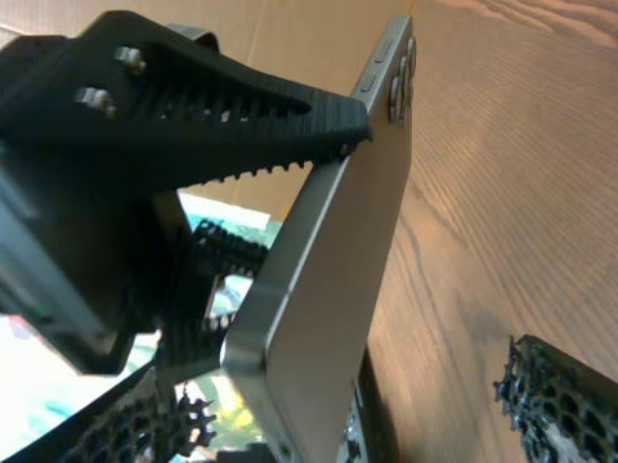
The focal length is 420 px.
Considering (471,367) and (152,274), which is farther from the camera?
(471,367)

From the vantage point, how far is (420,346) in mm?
397

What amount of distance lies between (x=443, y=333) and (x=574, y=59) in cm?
23.9

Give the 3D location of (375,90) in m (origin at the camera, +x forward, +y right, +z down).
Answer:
(0.125, 0.020, -0.042)

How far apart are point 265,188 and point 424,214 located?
16.25 inches

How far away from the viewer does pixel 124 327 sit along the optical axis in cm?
14.7

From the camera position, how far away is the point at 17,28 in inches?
25.36

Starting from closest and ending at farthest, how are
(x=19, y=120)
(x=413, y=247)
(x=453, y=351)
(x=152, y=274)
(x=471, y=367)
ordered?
1. (x=19, y=120)
2. (x=152, y=274)
3. (x=471, y=367)
4. (x=453, y=351)
5. (x=413, y=247)

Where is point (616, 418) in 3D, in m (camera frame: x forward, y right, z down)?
(0.058, 0.045, 0.027)

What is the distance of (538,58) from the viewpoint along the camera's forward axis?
0.33 m

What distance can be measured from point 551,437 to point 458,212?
33.6 centimetres

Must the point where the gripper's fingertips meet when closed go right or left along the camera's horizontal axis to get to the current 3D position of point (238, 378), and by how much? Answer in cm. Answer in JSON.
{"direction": "left", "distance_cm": 1.7}

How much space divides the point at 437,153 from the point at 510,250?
0.579 feet

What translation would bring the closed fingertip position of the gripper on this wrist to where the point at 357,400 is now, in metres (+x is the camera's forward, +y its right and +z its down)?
(0.355, 0.048, 0.149)

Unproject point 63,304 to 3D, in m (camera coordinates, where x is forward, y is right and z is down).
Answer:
(0.112, -0.064, 0.019)

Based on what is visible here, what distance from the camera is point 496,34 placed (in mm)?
394

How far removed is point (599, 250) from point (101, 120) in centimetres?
26.4

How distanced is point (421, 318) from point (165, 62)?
0.35 meters

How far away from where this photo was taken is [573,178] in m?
0.27

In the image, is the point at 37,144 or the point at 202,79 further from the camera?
the point at 202,79

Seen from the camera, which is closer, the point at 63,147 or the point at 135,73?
the point at 63,147

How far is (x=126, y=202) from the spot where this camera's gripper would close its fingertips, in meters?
0.06

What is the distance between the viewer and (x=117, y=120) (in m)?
0.09

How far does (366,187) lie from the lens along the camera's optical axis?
0.12m

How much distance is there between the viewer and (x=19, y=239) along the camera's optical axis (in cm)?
9.5

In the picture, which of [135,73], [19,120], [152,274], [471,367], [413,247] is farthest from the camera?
[413,247]

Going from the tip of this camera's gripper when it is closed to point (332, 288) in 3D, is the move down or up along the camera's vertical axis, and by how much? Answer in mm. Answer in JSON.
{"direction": "up", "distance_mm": 20}
